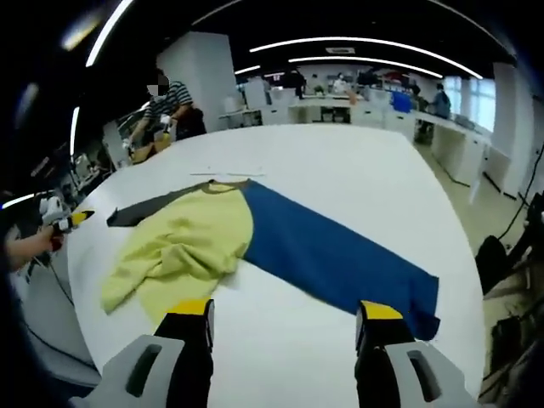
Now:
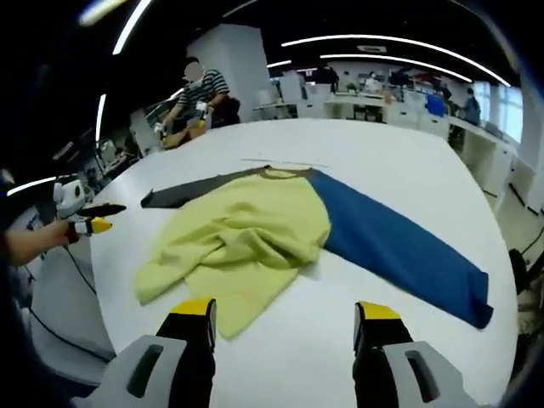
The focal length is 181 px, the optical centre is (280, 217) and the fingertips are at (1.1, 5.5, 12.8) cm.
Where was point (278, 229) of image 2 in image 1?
[203, 243]
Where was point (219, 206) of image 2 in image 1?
[165, 223]
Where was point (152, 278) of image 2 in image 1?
[112, 290]
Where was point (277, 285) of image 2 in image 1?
[200, 294]
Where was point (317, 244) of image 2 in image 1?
[235, 255]
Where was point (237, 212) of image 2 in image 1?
[178, 228]
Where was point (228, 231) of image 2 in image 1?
[167, 246]
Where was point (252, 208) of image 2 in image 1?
[189, 224]
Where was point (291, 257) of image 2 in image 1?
[210, 268]
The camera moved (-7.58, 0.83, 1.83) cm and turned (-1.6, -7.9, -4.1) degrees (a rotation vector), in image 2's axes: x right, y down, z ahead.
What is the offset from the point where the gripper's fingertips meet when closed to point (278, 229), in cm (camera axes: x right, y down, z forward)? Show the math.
Same point in image 1: (203, 243)
Lens distortion: too large to triangulate
Depth ≈ 24.7 cm
Right of the camera = (x − centre x) × depth ÷ focal length = (278 − 280) × 24.7 ÷ 181 = -0.3 cm
Down from the camera = (y − centre y) × depth ÷ focal length = (229 − 217) × 24.7 ÷ 181 = 1.6 cm
Offset = (right, down, depth) − fingertips = (-0.3, 1.6, 24.7) − (1.1, 5.5, 12.8) = (-1.4, -3.9, 11.9) cm
Between the fingers? no
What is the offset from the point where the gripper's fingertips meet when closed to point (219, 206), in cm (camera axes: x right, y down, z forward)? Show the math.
Same point in image 1: (165, 223)
Lens distortion: too large to triangulate
Depth ≈ 32.2 cm
Right of the camera ≈ -11.3 cm
Down from the camera ≈ -1.9 cm
Offset = (right, down, depth) − fingertips = (-11.3, -1.9, 32.2) − (1.1, 5.5, 12.8) = (-12.4, -7.4, 19.4) cm
Between the fingers? no
